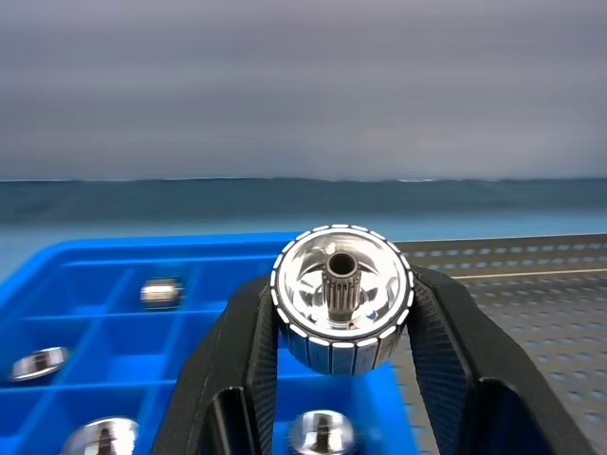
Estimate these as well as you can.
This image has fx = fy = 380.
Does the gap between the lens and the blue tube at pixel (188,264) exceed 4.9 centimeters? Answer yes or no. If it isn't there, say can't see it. can't see it
what depth is the surface at (207,191) at 49.3 centimeters.
How much distance separates the camera from the surface at (184,373)? 6.3 centimeters.
Need depth of the metal roller at pixel (342,297) from the camera. If it isn't there, say can't see it. 8.1 centimeters.
